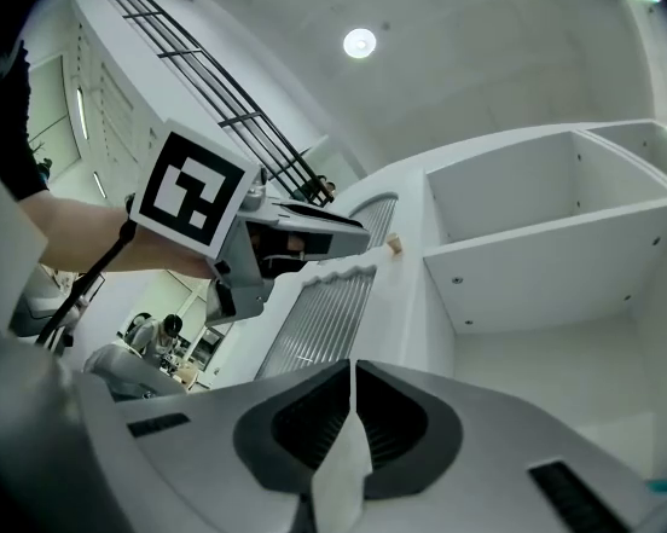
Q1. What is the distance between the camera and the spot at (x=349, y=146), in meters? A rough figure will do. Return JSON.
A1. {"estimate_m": 3.32}

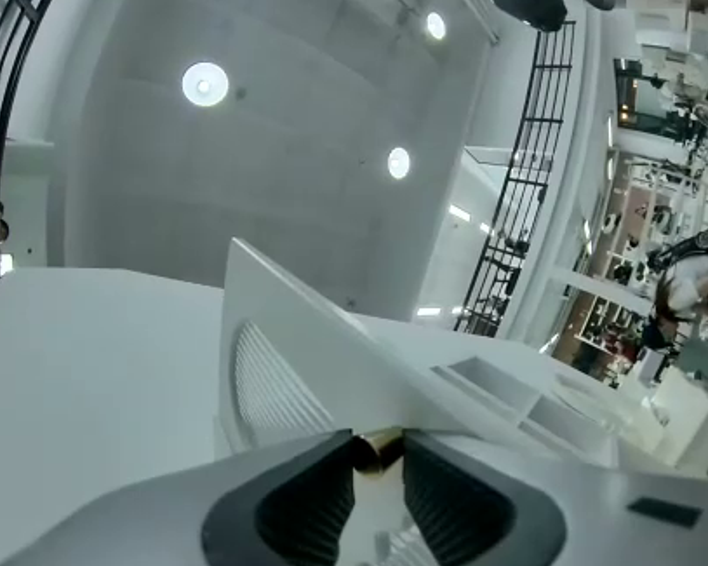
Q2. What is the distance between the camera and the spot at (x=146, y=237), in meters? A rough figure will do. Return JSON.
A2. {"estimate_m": 3.19}

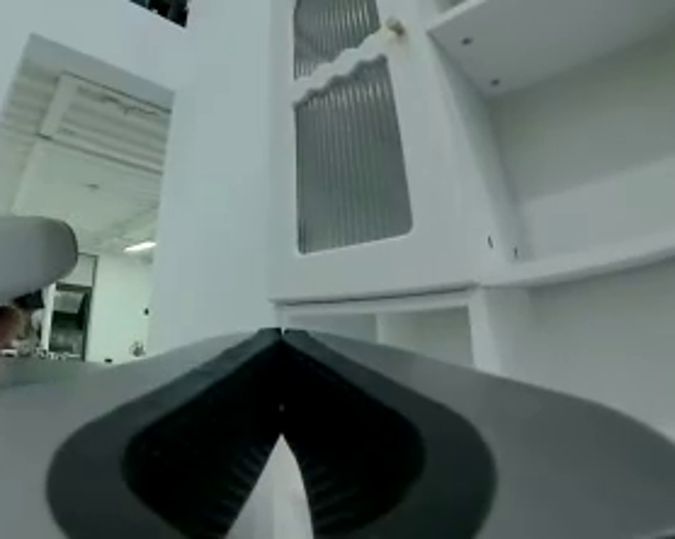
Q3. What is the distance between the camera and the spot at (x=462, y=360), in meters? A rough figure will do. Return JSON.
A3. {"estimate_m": 0.60}

